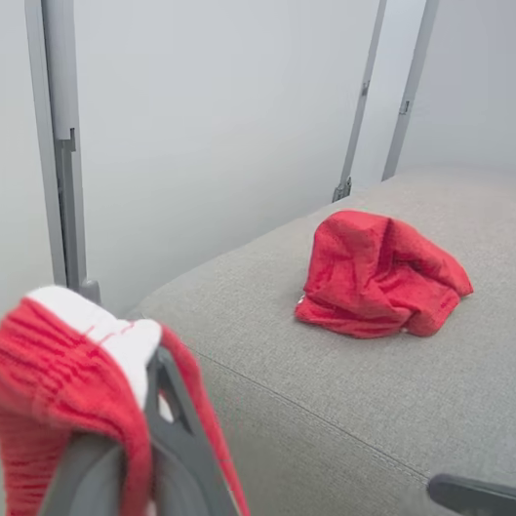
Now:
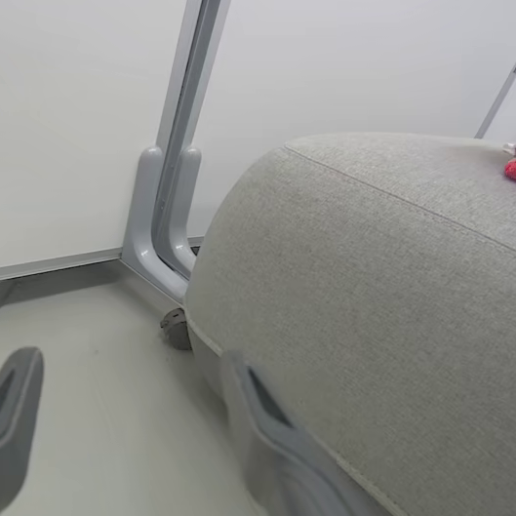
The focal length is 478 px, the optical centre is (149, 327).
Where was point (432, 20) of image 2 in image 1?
[270, 100]
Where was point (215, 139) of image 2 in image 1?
[107, 267]
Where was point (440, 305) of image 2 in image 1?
[256, 448]
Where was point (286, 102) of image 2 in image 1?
[160, 215]
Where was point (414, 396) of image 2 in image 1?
[262, 510]
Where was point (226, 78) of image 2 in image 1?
[100, 223]
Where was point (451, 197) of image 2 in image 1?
[250, 357]
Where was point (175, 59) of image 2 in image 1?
[50, 232]
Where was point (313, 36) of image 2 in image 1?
[165, 161]
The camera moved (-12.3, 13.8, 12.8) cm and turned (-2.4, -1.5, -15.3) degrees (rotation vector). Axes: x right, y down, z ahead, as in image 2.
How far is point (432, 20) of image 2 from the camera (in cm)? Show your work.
Match in image 1: (270, 100)
Lens distortion: too large to triangulate
Depth by eye ≈ 90.1 cm
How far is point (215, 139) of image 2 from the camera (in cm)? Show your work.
Match in image 1: (107, 267)
Lens distortion: small
Without the rotation = (107, 267) rotated by (2.4, 1.5, 15.3) degrees = (139, 240)
Parallax in y = 240 - 139 = 101 px
Pixels from centre = 240 - 327 = -87 px
Depth = (focal length × move down - pixels from centre × move ahead) / parallax = (478 × 13.8 - (-87) × 12.8) / 101 = (6596.4 - (-1113.6)) / 101 = 7710 / 101 = 76.3 cm
